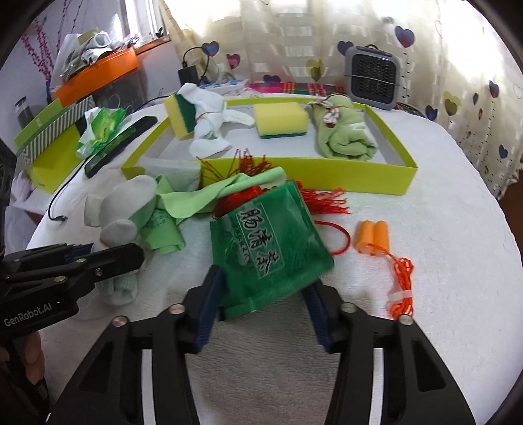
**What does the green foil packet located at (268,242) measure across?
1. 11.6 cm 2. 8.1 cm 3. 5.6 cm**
3

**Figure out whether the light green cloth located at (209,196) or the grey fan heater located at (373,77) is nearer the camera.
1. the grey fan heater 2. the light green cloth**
2

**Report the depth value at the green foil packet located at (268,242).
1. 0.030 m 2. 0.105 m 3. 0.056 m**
2

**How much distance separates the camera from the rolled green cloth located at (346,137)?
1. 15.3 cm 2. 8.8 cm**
1

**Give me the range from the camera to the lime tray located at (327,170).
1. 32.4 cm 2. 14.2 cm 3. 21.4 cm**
2

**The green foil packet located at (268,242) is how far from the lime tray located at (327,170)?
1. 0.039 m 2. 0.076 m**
2

